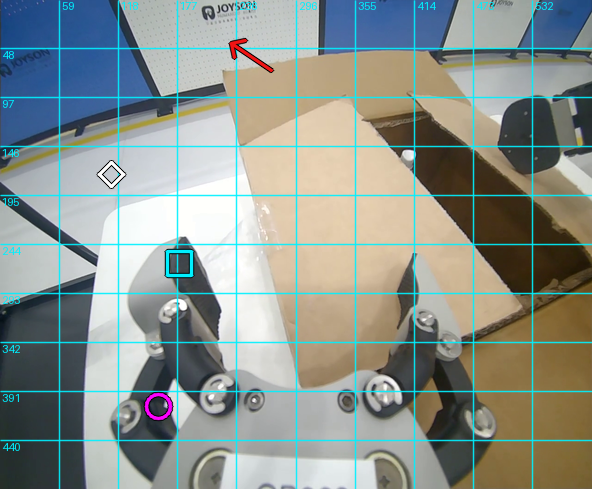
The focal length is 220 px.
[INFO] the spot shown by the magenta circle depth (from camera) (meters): 0.07
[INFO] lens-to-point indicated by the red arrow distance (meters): 1.69
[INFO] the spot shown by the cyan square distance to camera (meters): 0.09
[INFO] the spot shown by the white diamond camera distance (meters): 1.47
